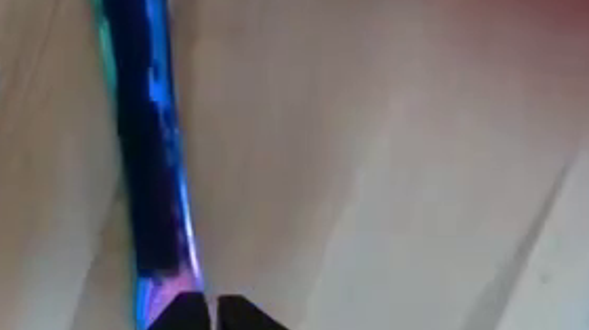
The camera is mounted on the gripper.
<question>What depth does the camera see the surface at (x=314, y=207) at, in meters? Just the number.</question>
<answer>0.135</answer>
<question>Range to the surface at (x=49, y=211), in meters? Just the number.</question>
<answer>0.116</answer>
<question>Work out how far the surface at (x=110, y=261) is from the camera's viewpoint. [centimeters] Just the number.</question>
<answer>12.2</answer>
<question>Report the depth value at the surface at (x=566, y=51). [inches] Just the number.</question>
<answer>5.8</answer>
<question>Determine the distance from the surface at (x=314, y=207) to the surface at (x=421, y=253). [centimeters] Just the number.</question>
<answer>2.6</answer>
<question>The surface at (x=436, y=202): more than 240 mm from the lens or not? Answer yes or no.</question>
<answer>No.</answer>
